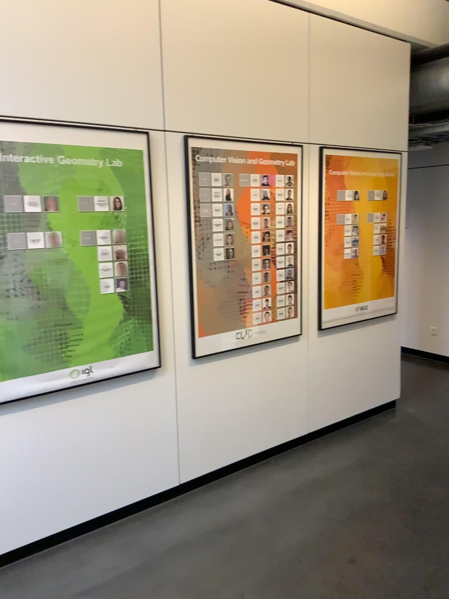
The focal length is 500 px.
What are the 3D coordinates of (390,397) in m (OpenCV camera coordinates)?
(1.44, 0.90, 4.28)

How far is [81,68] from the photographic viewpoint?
7.91 feet

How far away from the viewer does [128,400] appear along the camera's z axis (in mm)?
2777

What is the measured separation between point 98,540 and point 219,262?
167cm

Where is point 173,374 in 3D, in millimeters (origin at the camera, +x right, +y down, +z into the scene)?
(-297, 480, 2939)

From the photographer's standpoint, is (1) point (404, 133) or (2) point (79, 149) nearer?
(2) point (79, 149)

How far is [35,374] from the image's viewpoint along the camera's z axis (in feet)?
7.95

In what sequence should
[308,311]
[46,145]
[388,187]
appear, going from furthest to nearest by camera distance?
[388,187], [308,311], [46,145]

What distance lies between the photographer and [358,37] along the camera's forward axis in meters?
3.56

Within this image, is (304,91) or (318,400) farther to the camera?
(318,400)

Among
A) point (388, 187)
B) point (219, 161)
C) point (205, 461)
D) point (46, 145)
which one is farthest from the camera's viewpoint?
point (388, 187)

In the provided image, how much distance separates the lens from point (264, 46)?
10.1ft

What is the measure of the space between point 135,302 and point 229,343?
733 millimetres

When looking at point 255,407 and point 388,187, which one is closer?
point 255,407

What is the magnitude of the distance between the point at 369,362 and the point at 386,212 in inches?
47.7

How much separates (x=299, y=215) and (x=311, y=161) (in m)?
0.38

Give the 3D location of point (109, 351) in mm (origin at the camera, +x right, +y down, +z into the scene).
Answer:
(-603, 308, 2648)

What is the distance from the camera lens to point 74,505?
8.71ft

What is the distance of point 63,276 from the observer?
2.45 m

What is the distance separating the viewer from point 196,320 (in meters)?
2.97

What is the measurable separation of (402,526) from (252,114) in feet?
8.24

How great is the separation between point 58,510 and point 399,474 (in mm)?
2086

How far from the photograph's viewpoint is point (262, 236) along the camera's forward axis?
3.20 metres
